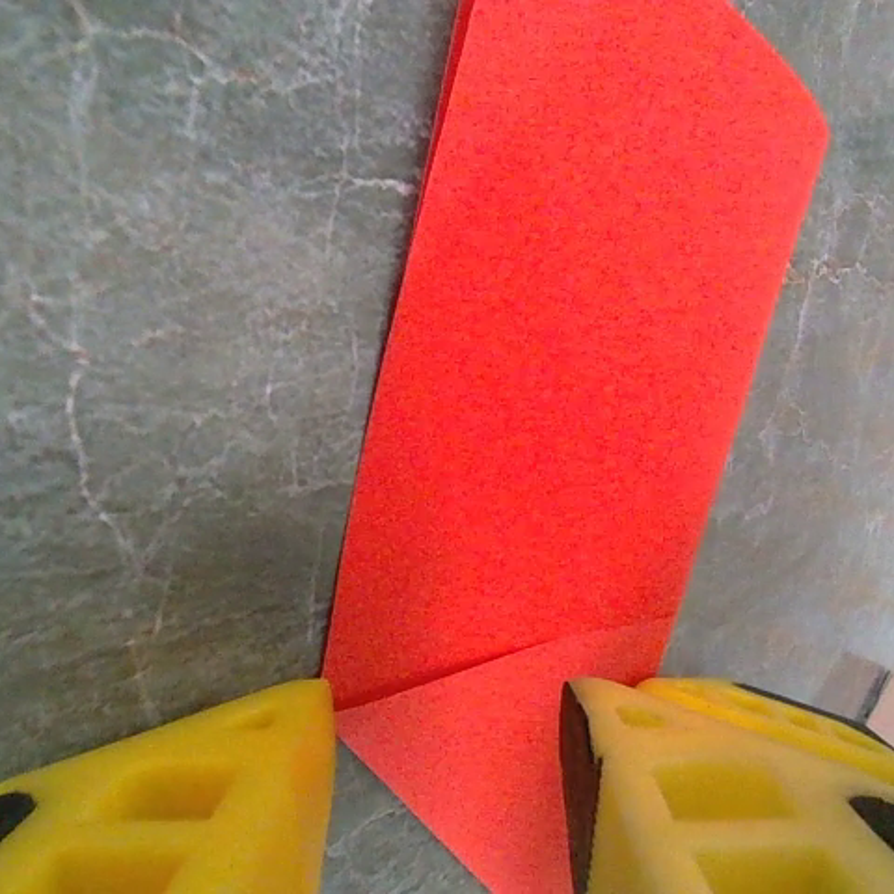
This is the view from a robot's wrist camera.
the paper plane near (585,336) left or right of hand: right
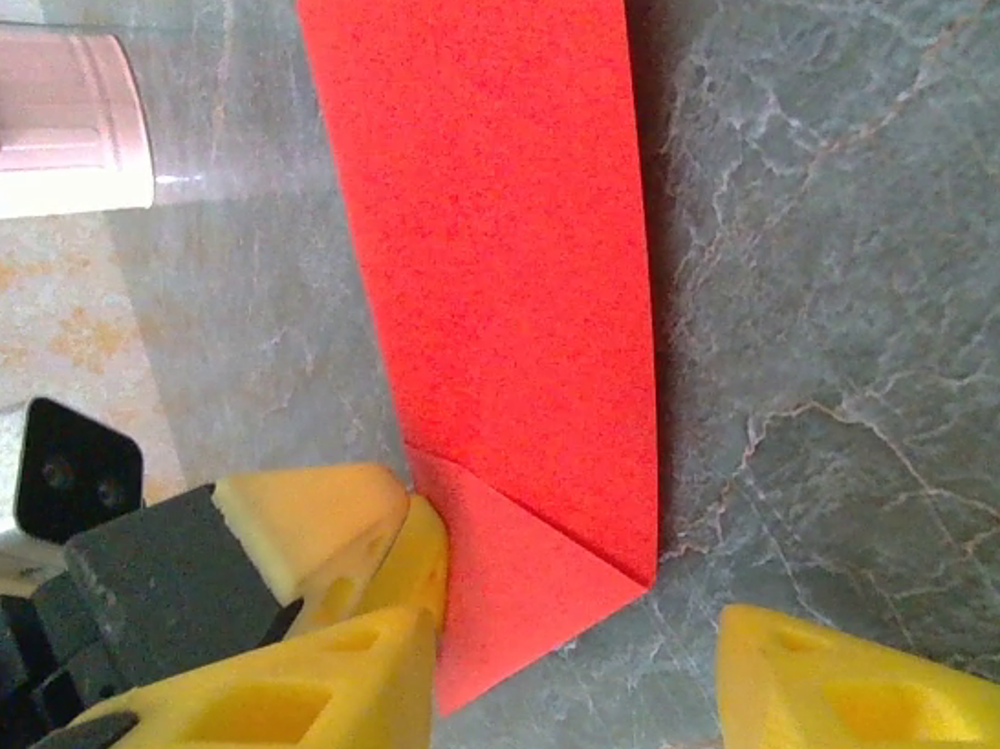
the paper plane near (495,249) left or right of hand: left
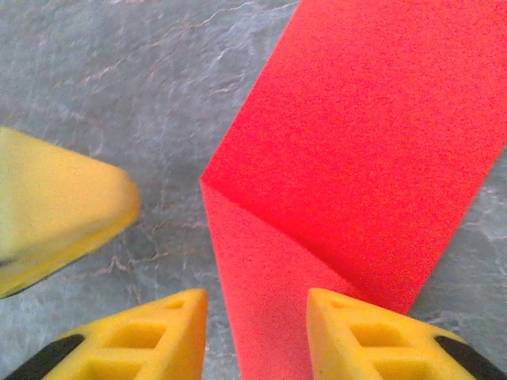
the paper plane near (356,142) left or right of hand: right
